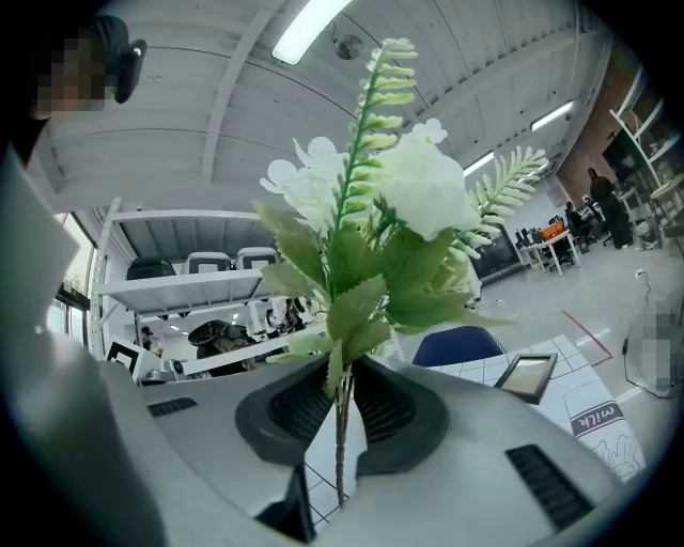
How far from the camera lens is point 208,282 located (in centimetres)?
73.0

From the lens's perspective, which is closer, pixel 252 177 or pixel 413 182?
pixel 413 182

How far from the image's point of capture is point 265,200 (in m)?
2.016

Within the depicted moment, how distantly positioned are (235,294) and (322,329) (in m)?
0.760

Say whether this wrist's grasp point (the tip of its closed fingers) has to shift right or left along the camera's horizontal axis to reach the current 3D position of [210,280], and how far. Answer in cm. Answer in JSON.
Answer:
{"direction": "left", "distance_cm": 69.5}

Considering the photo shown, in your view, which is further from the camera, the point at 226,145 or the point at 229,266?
the point at 226,145

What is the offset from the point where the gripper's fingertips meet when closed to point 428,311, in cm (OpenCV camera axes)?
(6.2, -2.8, -0.9)

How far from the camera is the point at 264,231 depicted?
1.233 m

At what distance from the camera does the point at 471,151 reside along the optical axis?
2108mm

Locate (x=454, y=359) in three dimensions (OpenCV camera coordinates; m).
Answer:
(0.419, 0.324, 0.499)

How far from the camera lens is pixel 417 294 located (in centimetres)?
9.8

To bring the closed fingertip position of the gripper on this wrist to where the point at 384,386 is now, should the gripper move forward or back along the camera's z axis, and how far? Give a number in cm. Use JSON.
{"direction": "back", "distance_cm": 3.7}

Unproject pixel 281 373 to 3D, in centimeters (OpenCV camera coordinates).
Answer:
(-3.1, 5.0, 7.1)

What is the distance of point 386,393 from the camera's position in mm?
68

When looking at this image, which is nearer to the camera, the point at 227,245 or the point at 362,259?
the point at 362,259

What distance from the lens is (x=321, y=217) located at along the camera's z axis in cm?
10.2

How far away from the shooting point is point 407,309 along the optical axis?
0.328ft

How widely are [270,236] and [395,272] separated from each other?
145.1 centimetres

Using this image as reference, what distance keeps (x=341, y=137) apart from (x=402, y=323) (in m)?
2.262

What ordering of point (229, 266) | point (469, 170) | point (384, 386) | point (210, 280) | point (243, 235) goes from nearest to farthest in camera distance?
point (384, 386) < point (210, 280) < point (229, 266) < point (243, 235) < point (469, 170)

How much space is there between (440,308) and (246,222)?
130.3 centimetres

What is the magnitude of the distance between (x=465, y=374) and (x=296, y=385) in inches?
21.23

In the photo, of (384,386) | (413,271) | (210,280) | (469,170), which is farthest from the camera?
(469,170)

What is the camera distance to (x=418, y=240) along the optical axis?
0.093 m

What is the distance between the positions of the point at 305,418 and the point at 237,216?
1.212m

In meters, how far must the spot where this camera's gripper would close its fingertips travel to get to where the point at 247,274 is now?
0.935

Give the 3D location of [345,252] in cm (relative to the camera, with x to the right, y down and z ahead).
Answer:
(0.1, -1.3, 9.8)
